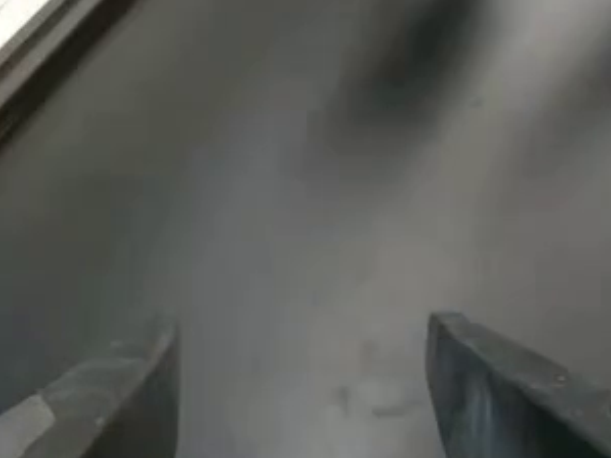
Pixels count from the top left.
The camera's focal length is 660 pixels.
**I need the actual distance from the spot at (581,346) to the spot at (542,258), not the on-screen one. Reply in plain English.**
Around 1.8 inches.

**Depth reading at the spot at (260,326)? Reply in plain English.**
The camera is 11.5 inches from the spot at (260,326).

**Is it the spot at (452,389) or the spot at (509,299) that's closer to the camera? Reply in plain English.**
The spot at (452,389) is closest.

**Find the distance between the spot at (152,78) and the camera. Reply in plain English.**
Estimated at 12.8 inches.

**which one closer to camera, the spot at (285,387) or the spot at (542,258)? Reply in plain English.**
It looks like the spot at (285,387) is nearer.

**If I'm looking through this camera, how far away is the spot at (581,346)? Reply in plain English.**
The camera is 13.2 inches from the spot at (581,346).

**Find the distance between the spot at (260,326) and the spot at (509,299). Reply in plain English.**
5.0 inches or so.

